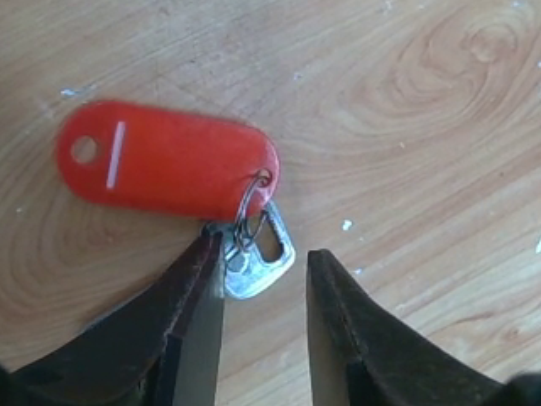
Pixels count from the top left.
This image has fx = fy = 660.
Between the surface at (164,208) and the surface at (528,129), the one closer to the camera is the surface at (164,208).
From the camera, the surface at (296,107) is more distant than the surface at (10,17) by 1.2 inches.
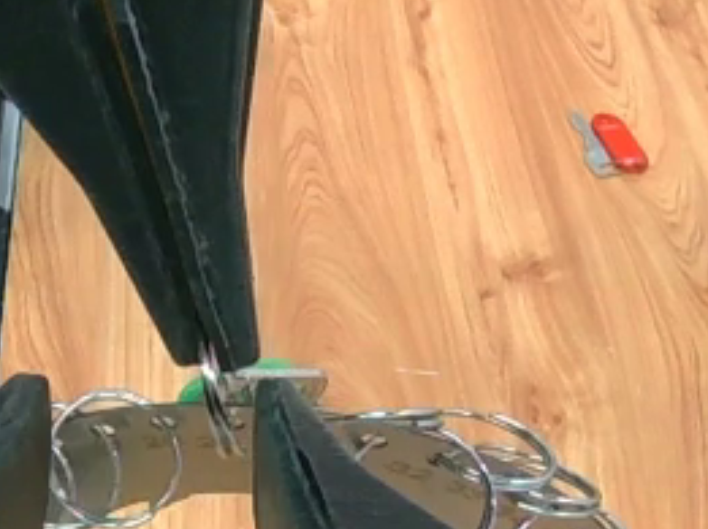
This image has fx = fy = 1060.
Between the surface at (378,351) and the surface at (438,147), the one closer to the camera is the surface at (378,351).
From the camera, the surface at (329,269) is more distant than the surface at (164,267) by 17.4 inches.
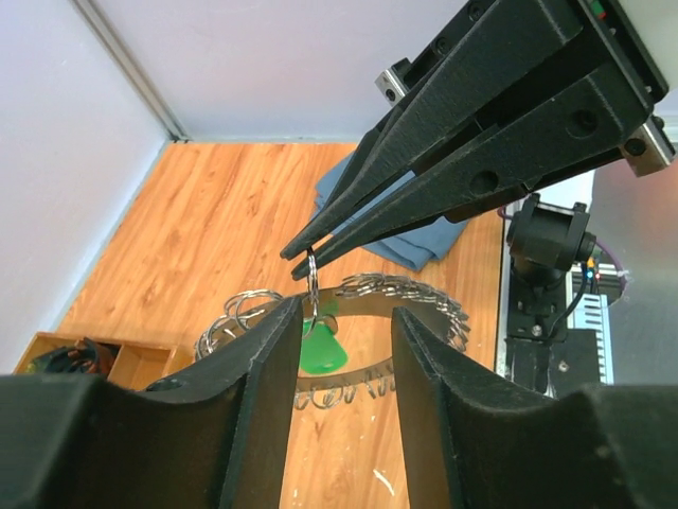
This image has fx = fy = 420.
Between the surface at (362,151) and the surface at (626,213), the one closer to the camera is the surface at (362,151).
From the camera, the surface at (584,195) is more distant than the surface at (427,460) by 14.3 inches.
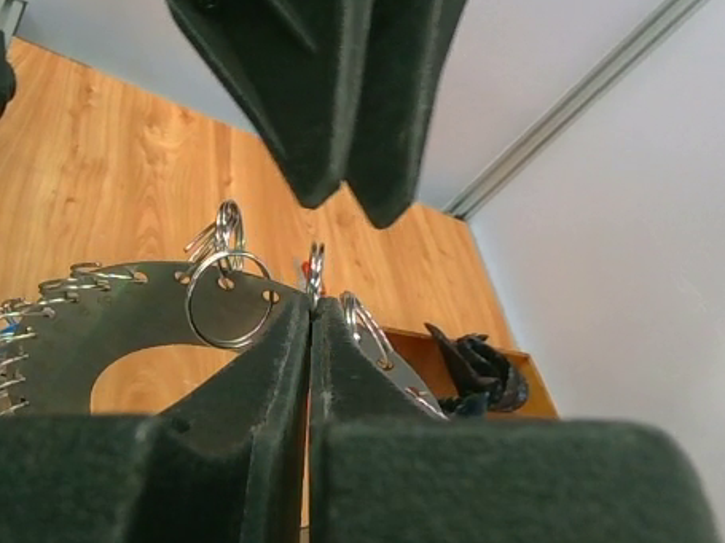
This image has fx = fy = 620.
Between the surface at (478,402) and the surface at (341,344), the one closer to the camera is the surface at (341,344).
